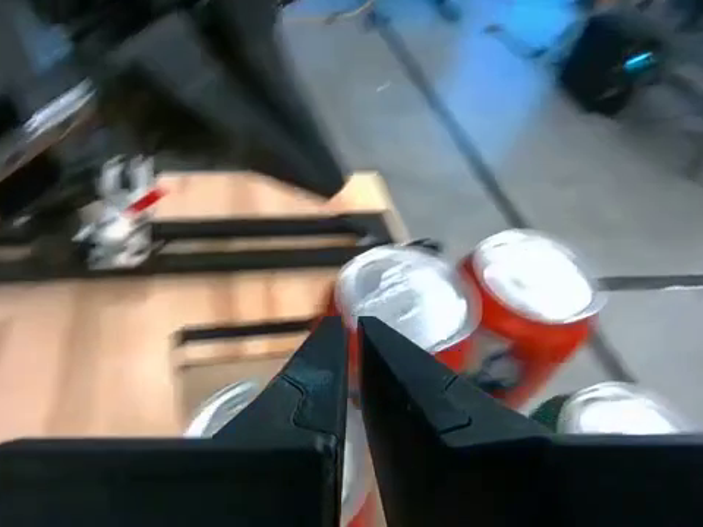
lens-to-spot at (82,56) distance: 0.14m
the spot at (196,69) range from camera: 0.15m
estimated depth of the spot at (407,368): 0.08m
